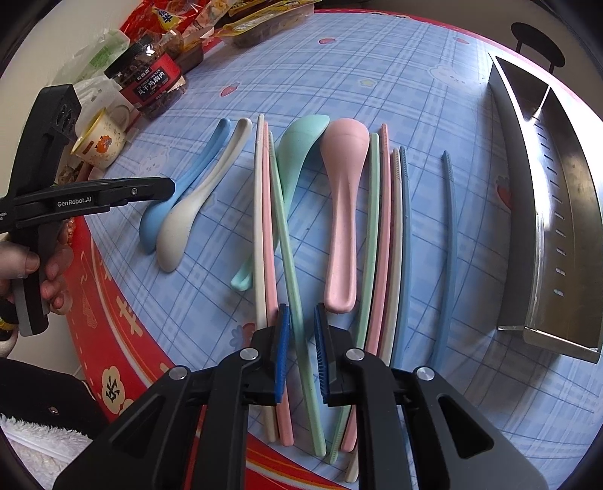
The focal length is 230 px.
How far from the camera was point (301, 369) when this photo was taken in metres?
0.117

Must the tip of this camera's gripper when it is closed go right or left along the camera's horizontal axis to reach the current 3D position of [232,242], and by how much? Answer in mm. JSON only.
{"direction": "left", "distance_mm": 50}

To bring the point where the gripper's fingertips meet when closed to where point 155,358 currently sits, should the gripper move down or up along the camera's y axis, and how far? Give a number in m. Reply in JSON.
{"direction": "down", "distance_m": 0.054}

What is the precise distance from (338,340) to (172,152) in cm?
26.5

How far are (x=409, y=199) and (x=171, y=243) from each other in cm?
17.5

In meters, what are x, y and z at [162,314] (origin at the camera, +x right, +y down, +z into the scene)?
(-0.114, 0.052, 0.163)

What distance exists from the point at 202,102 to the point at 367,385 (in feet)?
1.126

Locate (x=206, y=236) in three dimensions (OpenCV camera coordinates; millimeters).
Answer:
(-73, -11, 171)

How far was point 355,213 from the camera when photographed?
140 millimetres

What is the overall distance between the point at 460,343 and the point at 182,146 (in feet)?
1.021

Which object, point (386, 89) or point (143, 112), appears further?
point (143, 112)

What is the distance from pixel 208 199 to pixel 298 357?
0.143 m

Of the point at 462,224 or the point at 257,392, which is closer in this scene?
the point at 257,392

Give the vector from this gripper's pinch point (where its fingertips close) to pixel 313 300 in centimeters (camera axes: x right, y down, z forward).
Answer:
(0.7, -0.7, 0.5)

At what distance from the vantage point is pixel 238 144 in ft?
0.585

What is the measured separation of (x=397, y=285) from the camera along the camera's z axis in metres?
0.120

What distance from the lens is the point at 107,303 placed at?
191 mm

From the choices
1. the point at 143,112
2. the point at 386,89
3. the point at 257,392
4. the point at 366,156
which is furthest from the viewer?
the point at 143,112

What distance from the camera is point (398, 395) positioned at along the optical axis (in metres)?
0.064

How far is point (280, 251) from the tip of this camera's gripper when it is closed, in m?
0.043

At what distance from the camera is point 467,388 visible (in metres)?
0.091

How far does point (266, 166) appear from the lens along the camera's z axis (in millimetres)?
147

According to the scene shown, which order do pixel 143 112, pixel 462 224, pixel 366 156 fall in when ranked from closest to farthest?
pixel 462 224
pixel 366 156
pixel 143 112

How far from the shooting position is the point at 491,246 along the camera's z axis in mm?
111

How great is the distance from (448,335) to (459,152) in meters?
0.132

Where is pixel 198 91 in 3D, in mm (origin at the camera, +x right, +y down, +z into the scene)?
(-156, -246, 269)
